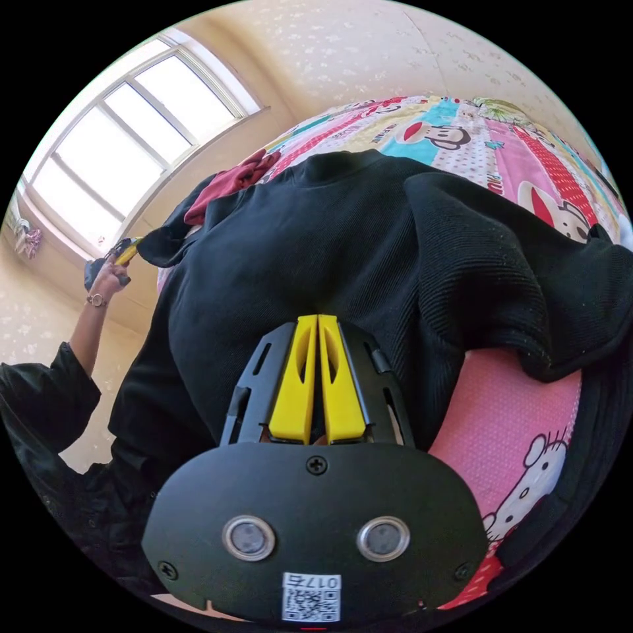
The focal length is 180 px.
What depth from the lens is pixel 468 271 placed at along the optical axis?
70 millimetres

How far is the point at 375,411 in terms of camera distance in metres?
0.065

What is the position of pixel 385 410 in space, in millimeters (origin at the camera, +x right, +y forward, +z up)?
(26, 65, -33)

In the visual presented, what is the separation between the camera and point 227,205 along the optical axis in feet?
1.151

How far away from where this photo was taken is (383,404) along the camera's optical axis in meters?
0.067

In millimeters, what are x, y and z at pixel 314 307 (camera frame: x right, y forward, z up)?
(-3, 167, 15)

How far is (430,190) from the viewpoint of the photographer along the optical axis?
99 millimetres

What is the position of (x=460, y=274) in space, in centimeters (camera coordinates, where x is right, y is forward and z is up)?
(6.9, 7.2, 2.4)

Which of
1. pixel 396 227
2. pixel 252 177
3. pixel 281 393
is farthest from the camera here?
pixel 252 177

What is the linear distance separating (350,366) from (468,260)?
7.8 centimetres

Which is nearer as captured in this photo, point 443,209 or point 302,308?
point 443,209

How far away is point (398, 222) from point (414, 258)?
4.6 centimetres

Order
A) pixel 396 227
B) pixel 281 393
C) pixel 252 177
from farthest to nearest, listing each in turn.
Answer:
pixel 252 177 > pixel 396 227 > pixel 281 393

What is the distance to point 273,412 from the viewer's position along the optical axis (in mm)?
66

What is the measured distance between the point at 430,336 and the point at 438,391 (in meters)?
0.031

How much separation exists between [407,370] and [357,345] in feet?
0.118

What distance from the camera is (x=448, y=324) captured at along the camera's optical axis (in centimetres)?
8.2

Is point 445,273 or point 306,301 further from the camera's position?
point 306,301

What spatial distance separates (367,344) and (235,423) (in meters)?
0.073

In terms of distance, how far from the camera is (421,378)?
95mm

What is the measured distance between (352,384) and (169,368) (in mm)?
357

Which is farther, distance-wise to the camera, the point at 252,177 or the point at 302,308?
the point at 252,177

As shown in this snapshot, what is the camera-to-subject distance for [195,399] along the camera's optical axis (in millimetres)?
193
